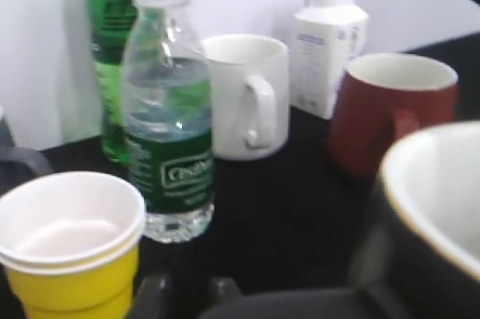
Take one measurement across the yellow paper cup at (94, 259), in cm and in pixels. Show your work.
Actual size ~ 5.9 cm
Edges: (16, 296), (139, 239)
Size in the image = sqrt((139 - 16)**2 + (296 - 239)**2) = 136 px
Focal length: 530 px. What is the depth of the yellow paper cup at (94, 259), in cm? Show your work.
Distance from the camera = focal length * actual size / size in the image = 530 * 5.9 / 136 = 23.0 cm
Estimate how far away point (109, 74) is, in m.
0.42
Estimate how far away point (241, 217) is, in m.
0.38
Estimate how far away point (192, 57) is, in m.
0.31
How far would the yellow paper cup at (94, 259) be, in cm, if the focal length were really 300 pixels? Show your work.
Distance from the camera = focal length * actual size / size in the image = 300 * 5.9 / 136 = 13.0 cm
